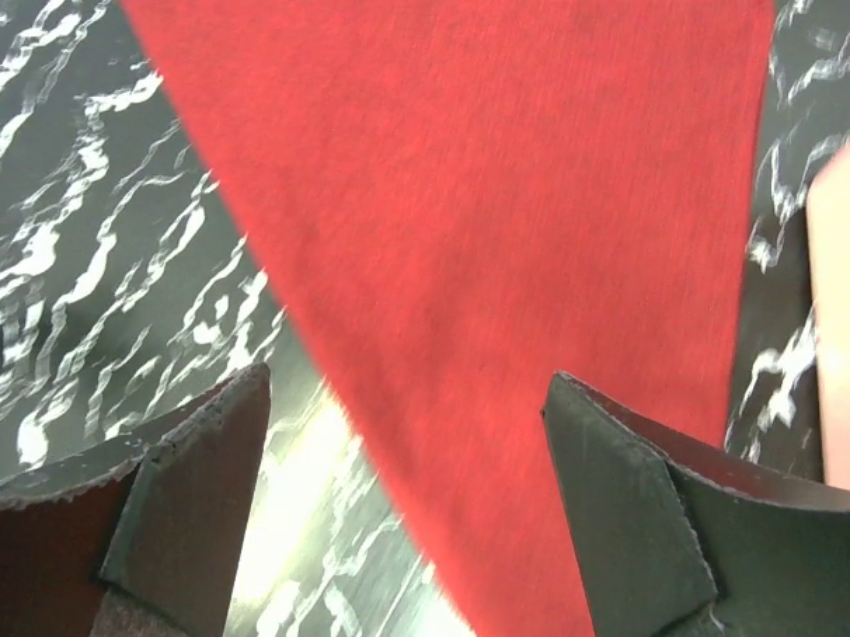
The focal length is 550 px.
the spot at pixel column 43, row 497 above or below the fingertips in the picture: Below
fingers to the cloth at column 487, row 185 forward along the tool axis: 19.3 cm
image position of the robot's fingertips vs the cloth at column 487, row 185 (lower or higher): Lower
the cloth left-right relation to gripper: Right
